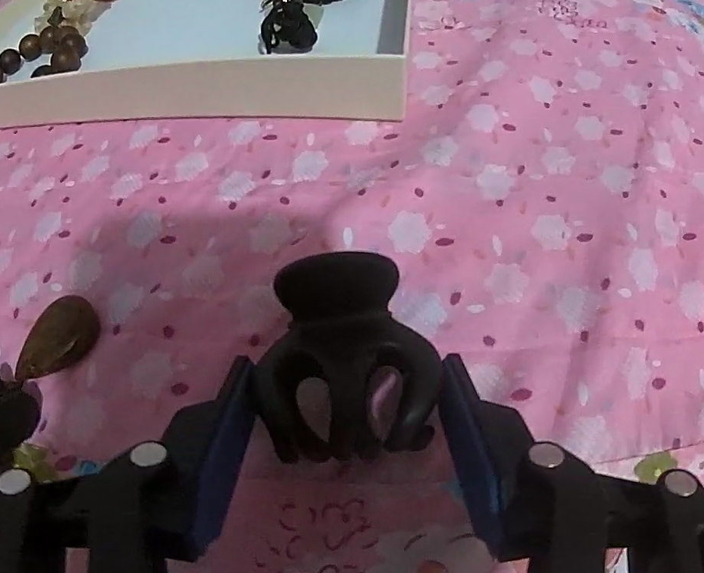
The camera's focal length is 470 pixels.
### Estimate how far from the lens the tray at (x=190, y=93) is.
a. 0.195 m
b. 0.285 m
a

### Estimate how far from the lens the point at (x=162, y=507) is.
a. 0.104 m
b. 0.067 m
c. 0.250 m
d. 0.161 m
b

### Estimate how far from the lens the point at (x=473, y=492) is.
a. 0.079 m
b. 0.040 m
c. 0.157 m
a

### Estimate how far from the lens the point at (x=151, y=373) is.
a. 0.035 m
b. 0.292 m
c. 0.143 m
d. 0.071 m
c

